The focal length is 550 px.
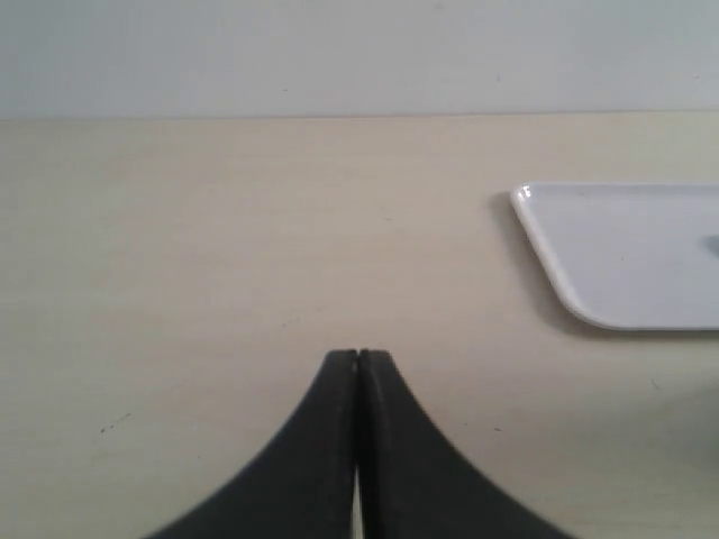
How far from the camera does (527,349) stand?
13.02 inches

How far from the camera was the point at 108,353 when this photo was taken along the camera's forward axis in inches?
13.19

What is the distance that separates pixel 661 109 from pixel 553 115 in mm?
127

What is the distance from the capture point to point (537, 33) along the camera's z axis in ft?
1.874

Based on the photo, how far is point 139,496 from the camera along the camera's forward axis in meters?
0.262

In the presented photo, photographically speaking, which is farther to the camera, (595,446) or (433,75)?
(433,75)

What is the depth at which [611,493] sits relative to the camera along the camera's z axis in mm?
259

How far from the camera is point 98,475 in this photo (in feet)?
0.888

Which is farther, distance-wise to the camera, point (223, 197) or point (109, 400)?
point (223, 197)

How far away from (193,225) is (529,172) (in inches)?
11.73

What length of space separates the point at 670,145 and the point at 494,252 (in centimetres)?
26.2

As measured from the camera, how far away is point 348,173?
1.665 feet

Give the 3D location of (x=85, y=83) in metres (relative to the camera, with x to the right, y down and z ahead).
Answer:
(-0.281, -0.167, 0.580)

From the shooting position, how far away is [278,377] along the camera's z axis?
31.7 cm

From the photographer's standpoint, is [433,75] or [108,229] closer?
[108,229]

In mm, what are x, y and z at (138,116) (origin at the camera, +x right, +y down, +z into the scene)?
(-237, -140, 606)

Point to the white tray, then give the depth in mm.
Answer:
(630, 253), 405 mm

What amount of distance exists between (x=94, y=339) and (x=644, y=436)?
316mm
